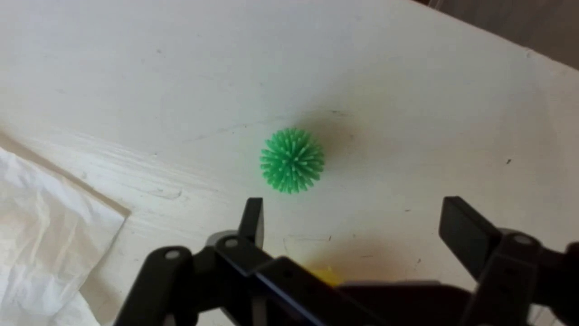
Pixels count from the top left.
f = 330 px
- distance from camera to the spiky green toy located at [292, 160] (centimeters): 19.1
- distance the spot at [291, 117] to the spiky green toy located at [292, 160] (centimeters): 3.5
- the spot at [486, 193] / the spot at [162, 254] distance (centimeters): 20.7
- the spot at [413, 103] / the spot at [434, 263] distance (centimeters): 11.1
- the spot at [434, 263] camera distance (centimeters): 23.0
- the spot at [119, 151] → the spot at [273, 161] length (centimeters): 10.2
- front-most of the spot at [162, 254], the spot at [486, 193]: spot at [162, 254]
